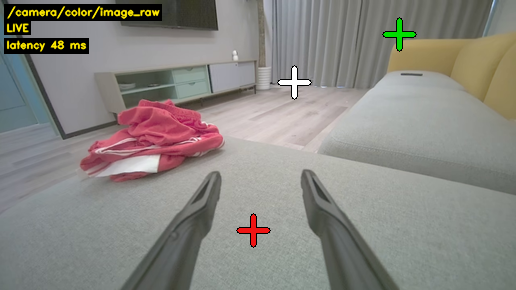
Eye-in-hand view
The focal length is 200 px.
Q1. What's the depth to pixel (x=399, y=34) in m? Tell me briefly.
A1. The camera is 2.79 m from pixel (x=399, y=34).

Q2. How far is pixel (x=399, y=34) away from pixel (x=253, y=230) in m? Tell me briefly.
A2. It's about 3.82 m.

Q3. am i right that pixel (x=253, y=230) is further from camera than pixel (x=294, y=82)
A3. no

